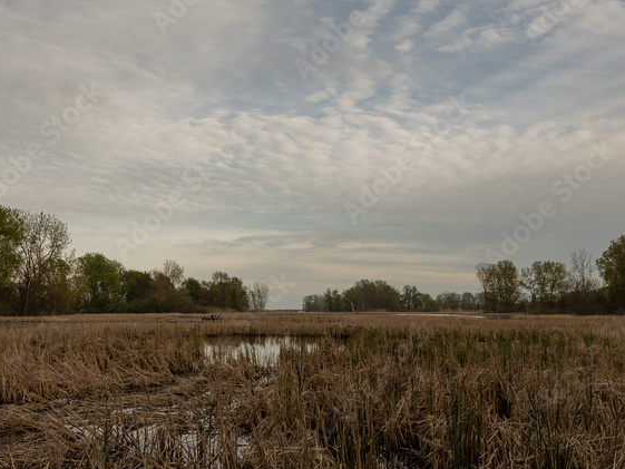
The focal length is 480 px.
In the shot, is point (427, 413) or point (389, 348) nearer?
point (427, 413)

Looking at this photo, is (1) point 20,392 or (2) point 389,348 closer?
(1) point 20,392

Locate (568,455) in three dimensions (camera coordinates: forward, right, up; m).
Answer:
(5.03, 2.45, -2.10)

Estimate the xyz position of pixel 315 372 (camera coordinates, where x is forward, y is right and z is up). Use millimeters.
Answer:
(10087, 27, -2770)

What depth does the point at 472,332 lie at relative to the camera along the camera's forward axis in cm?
1993

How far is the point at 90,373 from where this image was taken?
32.7ft

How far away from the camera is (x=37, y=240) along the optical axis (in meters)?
54.2

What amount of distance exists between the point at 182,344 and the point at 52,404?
663 centimetres

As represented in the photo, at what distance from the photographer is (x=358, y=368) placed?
9.76m

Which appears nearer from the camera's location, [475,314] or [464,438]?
[464,438]

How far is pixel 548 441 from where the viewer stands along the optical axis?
4.79 m

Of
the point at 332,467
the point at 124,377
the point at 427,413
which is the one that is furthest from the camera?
the point at 124,377

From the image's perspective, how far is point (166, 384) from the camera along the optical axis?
1081 cm

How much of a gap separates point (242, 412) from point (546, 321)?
31953 mm

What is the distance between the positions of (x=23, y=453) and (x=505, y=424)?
5.51m

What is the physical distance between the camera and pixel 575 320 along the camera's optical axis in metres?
34.7

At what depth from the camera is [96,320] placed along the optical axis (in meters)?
35.7

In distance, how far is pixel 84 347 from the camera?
13.8m

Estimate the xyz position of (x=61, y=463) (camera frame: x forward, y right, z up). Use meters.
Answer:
(5.29, -2.74, -2.47)

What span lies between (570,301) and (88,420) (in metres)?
79.1

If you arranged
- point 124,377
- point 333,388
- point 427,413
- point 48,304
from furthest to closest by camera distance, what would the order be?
point 48,304
point 124,377
point 333,388
point 427,413

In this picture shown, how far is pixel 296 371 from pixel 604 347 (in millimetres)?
8445

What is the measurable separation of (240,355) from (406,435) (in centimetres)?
714
